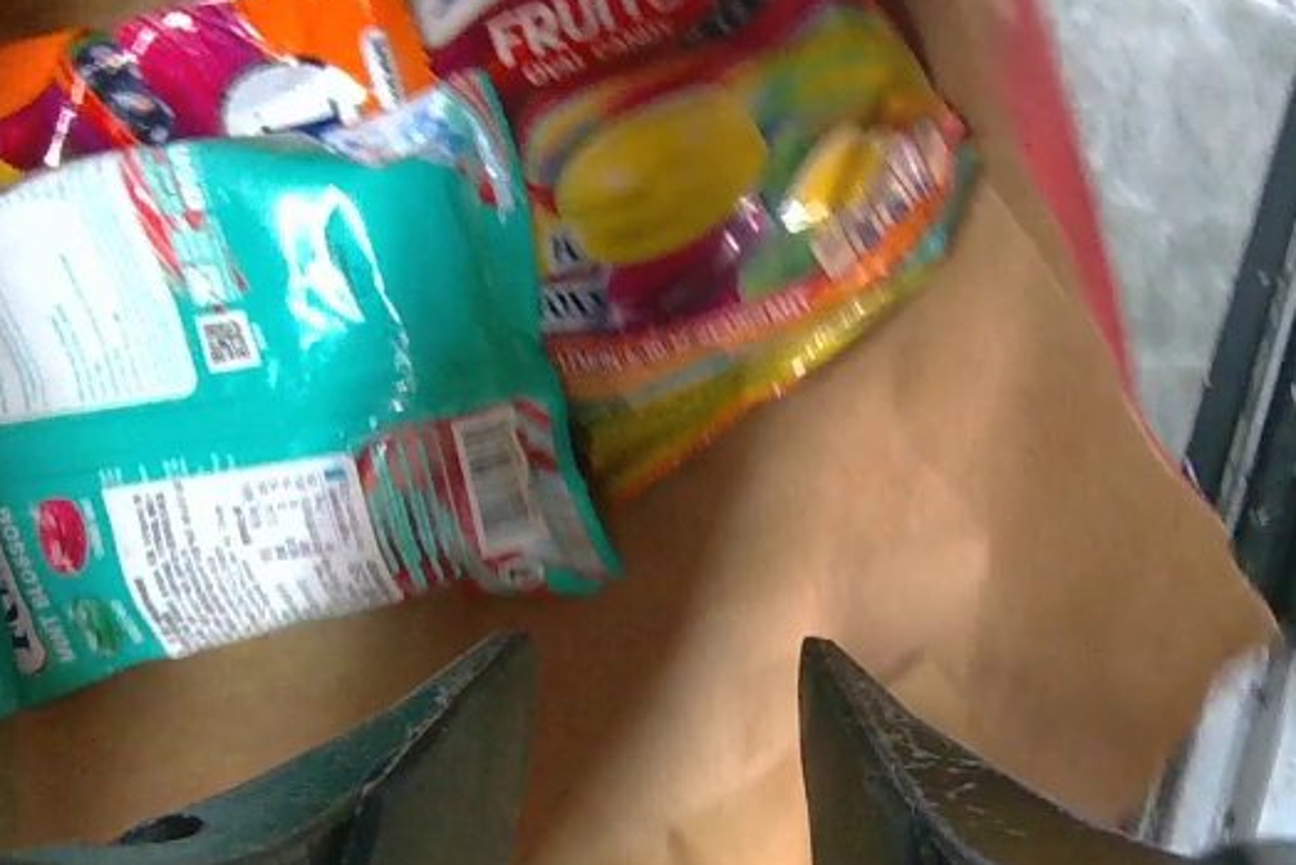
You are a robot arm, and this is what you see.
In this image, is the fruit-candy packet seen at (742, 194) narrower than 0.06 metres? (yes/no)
no

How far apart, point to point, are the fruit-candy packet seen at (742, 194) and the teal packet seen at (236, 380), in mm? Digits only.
121

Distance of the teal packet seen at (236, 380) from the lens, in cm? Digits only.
21.8

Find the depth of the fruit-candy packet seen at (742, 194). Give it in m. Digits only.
0.215

